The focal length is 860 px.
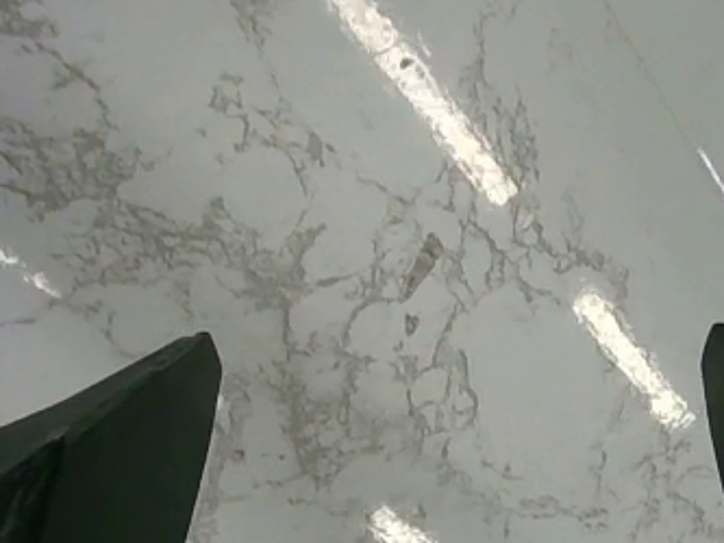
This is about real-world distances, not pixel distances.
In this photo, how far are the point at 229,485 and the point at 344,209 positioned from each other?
10.3cm

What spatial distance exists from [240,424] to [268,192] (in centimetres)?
8.1

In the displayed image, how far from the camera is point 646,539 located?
0.398m

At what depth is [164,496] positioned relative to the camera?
127mm

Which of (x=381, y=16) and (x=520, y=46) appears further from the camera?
(x=520, y=46)

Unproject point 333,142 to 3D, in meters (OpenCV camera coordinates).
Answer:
(-0.008, -0.041, 0.272)

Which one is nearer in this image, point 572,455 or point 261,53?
point 261,53

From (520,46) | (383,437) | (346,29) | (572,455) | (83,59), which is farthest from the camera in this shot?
(572,455)

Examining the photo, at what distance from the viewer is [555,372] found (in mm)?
340

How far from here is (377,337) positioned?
0.303m

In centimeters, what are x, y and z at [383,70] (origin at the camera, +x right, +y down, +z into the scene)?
(0.7, -6.4, 27.0)

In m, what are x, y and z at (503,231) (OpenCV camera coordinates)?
(0.052, -0.015, 0.308)

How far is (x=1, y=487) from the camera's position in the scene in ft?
0.285

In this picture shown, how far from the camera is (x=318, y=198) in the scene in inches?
10.91

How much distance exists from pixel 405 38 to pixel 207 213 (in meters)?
0.083

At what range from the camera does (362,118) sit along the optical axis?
27.3 cm

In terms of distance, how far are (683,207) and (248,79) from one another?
0.186m

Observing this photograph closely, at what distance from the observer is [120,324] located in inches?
10.56

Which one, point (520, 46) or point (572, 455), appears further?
point (572, 455)

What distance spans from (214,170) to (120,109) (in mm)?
32

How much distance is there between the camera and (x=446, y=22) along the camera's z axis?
27.2 centimetres

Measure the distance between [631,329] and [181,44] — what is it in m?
0.212

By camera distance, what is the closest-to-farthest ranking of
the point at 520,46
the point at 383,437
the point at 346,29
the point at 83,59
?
the point at 83,59 < the point at 346,29 < the point at 520,46 < the point at 383,437
